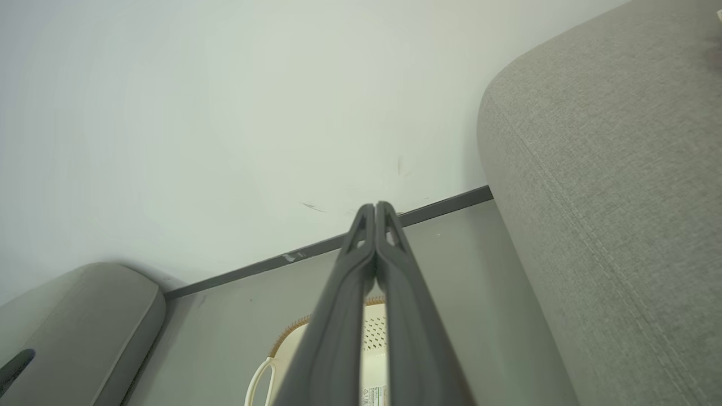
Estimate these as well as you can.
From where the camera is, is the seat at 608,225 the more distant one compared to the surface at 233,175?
no

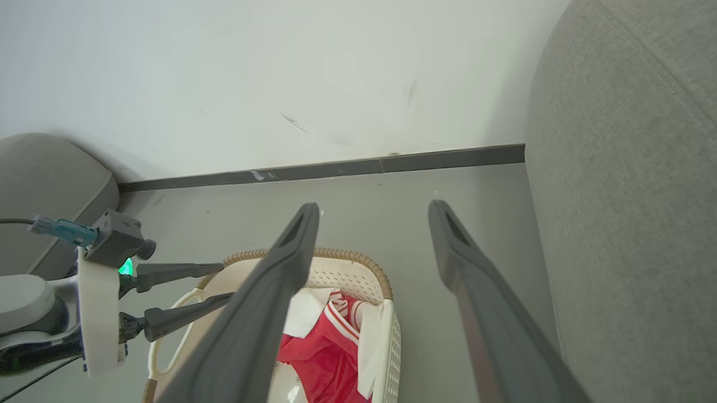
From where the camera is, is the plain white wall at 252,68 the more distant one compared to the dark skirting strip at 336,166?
no

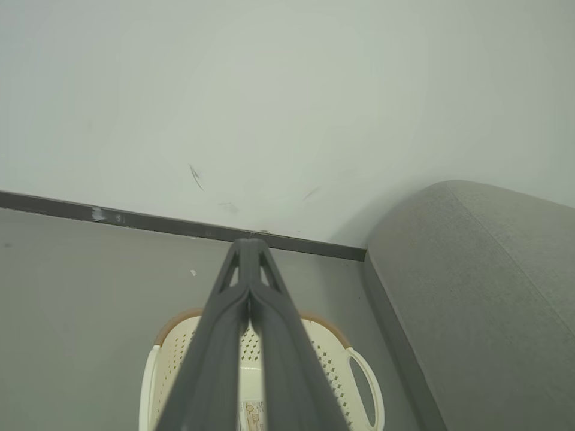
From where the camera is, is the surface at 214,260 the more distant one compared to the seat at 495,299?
yes

